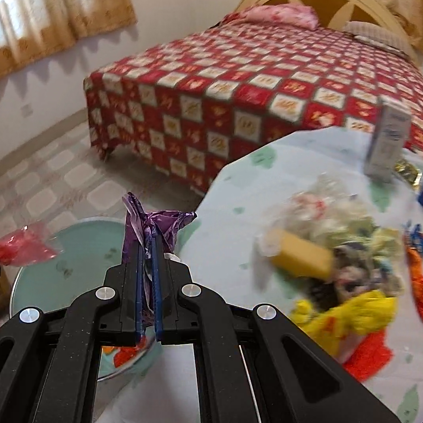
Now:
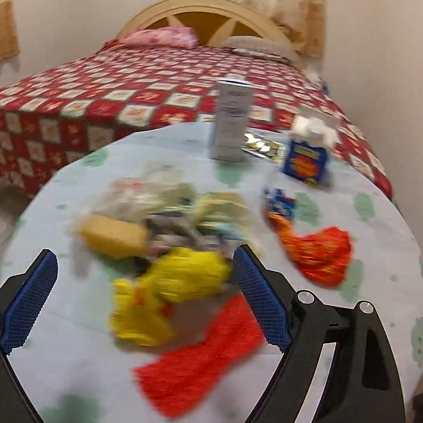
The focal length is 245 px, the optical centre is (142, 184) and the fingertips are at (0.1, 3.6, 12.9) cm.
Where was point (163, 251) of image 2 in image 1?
[350, 283]
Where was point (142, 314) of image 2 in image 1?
[326, 338]
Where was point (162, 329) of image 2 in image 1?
[332, 349]
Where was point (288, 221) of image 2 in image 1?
[420, 258]
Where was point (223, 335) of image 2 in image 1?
[365, 359]
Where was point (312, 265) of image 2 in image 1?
out of view
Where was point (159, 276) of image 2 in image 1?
[356, 313]
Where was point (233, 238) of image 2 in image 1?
[390, 273]
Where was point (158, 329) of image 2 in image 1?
[331, 349]
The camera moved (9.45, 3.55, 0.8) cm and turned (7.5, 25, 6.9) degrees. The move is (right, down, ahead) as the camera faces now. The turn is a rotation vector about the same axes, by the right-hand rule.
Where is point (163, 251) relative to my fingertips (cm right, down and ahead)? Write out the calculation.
Same point in image 1: (350, 283)
Lens distortion: too large to triangulate
Depth ≈ 17.8 cm
Right of the camera ≈ 1.6 cm
Down from the camera ≈ 5.0 cm
Offset = (right, down, depth) − fingertips = (1.6, 5.0, 17.8) − (0.1, 3.6, 12.9) = (1.5, 1.4, 4.9) cm
Between the fingers? no
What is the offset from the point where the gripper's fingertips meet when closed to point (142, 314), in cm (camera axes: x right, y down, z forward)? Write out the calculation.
Same point in image 1: (326, 338)
Lens distortion: too large to triangulate
Depth ≈ 14.6 cm
Right of the camera ≈ 0.0 cm
Down from the camera ≈ 8.7 cm
Offset = (right, down, depth) − fingertips = (0.0, 8.7, 14.6) − (0.1, 3.6, 12.9) = (-0.1, 5.1, 1.7) cm
Between the fingers? no
